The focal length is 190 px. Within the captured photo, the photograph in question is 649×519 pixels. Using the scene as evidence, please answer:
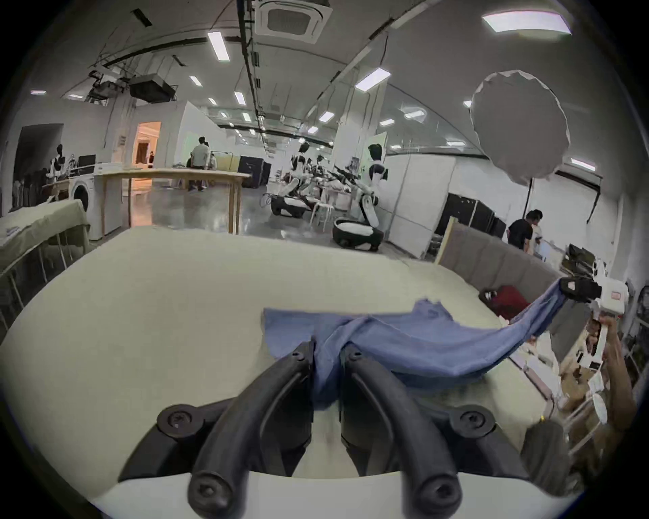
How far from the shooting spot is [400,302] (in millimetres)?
645

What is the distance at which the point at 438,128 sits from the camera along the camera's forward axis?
20.274 ft

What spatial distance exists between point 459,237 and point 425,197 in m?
1.967

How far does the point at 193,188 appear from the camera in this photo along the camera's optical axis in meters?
4.964

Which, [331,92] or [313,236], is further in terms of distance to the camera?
[331,92]

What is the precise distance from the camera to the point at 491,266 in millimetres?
849

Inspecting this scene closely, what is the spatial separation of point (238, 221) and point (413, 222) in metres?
2.693

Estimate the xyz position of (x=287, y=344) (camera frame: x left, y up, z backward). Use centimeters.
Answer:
(7.6, -17.3, -36.5)

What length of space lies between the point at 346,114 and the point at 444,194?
4.423 meters

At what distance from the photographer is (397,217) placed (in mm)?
3359

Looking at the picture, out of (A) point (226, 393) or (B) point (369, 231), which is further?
(B) point (369, 231)

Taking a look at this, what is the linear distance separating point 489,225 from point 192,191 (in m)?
8.197

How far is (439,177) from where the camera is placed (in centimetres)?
245.6

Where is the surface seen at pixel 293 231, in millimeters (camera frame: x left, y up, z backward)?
(477, 450, -2942)

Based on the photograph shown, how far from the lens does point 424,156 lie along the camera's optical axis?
8.872 ft

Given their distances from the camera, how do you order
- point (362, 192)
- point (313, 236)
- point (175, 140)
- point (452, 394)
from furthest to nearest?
point (175, 140) > point (313, 236) > point (362, 192) > point (452, 394)

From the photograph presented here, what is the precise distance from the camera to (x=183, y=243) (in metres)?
0.676

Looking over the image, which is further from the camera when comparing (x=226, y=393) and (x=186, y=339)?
(x=186, y=339)

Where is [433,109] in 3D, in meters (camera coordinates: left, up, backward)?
(-4.282, 5.939, -5.196)

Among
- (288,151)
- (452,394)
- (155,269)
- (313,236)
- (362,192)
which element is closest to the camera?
(452,394)

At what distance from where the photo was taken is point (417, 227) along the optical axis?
9.557 ft

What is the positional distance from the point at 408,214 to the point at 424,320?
9.809 feet

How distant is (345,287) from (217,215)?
3185mm
